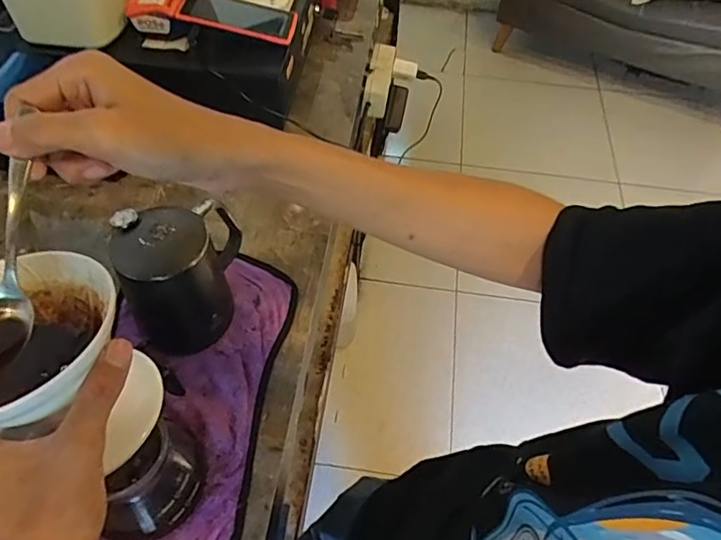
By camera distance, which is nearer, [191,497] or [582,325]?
[582,325]

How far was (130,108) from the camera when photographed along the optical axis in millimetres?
274

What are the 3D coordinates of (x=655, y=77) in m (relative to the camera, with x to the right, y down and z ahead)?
(1.267, -0.827, 2.338)

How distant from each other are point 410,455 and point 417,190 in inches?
50.27

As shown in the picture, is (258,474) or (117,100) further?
(258,474)

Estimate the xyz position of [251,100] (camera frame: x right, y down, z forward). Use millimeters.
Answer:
(-141, -220, 710)

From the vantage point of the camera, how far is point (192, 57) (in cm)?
69.0

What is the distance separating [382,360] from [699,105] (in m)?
1.878

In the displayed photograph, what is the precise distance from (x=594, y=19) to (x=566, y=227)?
225.9cm

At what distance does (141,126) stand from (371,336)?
1280 mm

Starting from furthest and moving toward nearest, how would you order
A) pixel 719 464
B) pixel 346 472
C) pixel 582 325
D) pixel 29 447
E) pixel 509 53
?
pixel 509 53
pixel 346 472
pixel 582 325
pixel 29 447
pixel 719 464

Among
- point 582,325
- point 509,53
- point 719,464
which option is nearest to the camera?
point 719,464

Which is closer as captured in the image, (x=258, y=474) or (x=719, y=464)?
(x=719, y=464)

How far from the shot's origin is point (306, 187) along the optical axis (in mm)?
328

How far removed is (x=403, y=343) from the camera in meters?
1.538

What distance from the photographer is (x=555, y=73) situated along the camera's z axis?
2.443 m

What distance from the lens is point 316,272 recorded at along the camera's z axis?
2.136 feet

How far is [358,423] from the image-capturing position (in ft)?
4.862

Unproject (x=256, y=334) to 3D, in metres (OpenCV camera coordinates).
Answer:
(-0.113, 0.070, 0.591)

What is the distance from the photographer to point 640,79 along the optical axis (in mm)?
2346

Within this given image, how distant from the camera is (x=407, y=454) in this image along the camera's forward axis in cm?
148.9

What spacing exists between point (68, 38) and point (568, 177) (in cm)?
188.8

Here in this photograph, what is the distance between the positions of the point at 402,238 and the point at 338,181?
6.4 cm
